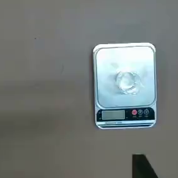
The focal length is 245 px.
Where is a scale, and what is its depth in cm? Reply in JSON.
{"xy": [108, 97], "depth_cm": 57.8}
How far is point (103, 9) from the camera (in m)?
0.590
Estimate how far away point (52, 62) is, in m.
0.599
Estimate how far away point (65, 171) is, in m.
0.617
